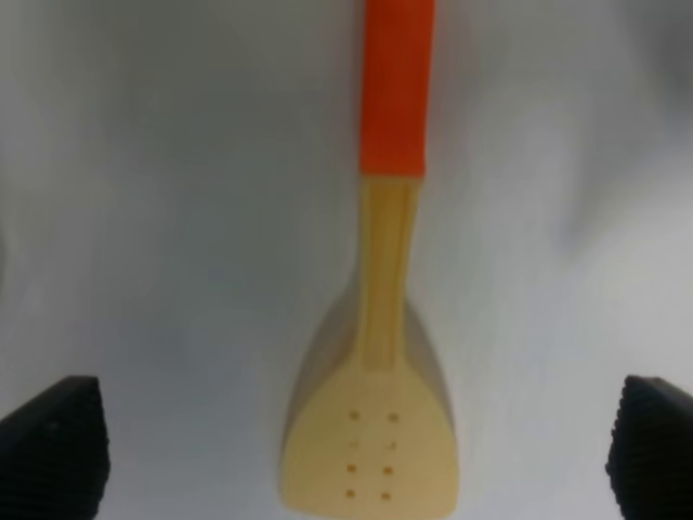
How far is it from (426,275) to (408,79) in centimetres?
4.7

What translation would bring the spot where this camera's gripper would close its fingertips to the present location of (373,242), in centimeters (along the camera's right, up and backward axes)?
(0.3, 3.4, -3.5)

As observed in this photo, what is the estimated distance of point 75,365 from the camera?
16.9 centimetres

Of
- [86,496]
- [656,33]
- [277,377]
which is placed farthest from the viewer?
[277,377]

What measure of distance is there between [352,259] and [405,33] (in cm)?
5.2

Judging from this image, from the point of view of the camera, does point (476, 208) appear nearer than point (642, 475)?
No

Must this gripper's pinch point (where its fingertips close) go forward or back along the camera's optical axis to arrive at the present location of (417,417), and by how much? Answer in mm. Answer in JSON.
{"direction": "forward", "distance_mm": 42}

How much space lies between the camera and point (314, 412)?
0.164m

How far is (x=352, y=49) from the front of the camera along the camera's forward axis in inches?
5.72

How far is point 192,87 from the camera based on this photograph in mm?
150

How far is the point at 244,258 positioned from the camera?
0.160 metres

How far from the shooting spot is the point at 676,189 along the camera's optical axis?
14.9cm

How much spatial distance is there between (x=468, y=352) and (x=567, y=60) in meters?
0.071

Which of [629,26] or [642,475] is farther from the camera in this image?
[629,26]

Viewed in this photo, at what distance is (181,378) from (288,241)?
0.046m

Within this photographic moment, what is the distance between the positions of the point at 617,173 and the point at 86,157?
121 mm

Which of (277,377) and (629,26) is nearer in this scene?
(629,26)

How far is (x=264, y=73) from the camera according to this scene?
149 millimetres

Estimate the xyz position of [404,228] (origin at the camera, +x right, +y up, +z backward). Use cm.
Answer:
(1.3, 0.8, -15.4)

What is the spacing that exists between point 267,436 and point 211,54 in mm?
95

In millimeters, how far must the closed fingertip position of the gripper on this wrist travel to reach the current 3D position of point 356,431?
48

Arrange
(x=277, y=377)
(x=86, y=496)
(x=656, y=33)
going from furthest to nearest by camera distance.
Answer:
(x=277, y=377) → (x=656, y=33) → (x=86, y=496)

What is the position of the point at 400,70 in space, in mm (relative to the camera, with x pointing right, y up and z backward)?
(11, 40, -140)

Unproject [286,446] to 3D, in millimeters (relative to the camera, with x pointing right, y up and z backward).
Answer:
(-16, -48, -170)

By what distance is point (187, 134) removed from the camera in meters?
0.153

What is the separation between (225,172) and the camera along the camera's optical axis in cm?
15.5

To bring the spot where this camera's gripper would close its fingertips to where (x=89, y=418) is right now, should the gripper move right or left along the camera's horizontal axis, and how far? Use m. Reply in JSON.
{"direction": "left", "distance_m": 0.046}
